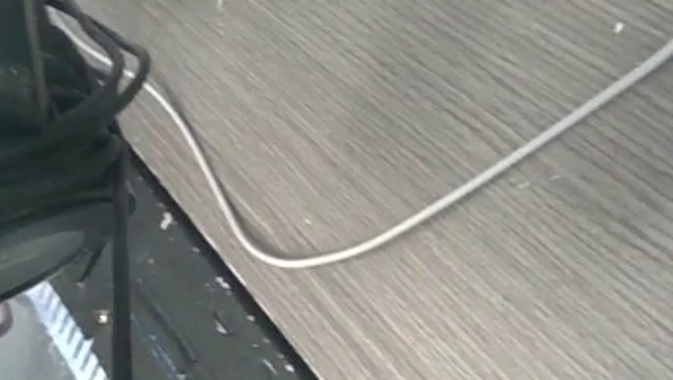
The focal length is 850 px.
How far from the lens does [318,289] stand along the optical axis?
368mm

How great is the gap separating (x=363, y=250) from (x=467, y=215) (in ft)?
0.157

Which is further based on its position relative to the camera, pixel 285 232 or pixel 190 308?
pixel 190 308

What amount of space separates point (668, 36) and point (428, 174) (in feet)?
0.297

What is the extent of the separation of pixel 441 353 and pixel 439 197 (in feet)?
0.193

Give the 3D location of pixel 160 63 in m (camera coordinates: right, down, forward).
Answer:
(-0.095, -0.068, 0.457)

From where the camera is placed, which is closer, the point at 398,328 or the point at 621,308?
the point at 621,308

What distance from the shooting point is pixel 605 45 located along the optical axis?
302mm

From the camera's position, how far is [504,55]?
1.067ft

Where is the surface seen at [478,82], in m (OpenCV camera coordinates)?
(0.049, -0.037, 0.331)

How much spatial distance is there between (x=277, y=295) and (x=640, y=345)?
15.7 centimetres

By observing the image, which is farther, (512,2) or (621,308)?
(512,2)

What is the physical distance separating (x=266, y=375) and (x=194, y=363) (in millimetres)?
51

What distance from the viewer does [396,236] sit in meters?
0.346

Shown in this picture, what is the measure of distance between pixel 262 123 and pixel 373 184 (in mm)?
73

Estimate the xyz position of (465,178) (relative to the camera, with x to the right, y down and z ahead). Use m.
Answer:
(0.045, -0.003, 0.330)

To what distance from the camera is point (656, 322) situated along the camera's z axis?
0.280 metres

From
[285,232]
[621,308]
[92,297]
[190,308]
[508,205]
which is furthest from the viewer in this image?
[92,297]

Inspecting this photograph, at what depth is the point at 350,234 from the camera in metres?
0.361

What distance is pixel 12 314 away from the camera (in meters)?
0.537

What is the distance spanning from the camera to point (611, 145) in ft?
0.973

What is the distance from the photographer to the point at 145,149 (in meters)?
0.460

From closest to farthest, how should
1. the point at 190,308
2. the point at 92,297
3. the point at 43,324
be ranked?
the point at 190,308
the point at 92,297
the point at 43,324
